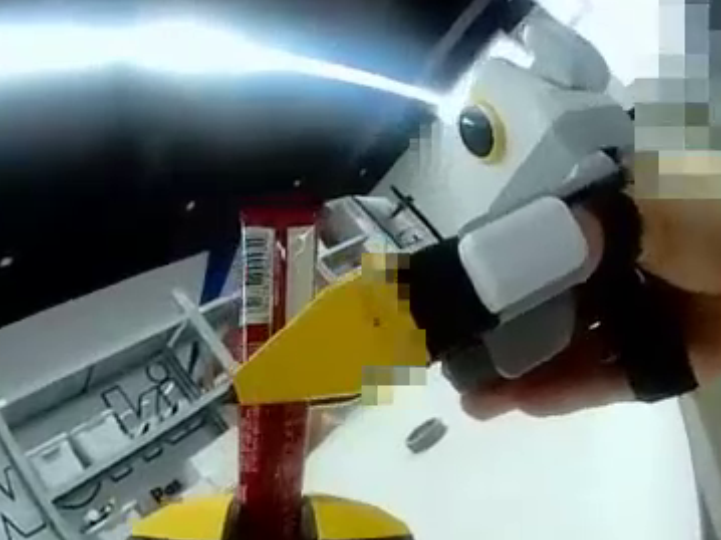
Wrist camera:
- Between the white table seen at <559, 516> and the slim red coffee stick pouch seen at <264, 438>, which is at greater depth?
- the white table
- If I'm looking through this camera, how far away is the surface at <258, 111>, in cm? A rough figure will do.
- 303 cm
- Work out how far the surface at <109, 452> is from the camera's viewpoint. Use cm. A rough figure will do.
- 185 cm
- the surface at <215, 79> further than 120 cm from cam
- yes
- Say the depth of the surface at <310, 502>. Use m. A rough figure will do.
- 0.10 m
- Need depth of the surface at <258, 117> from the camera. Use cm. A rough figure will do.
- 309 cm
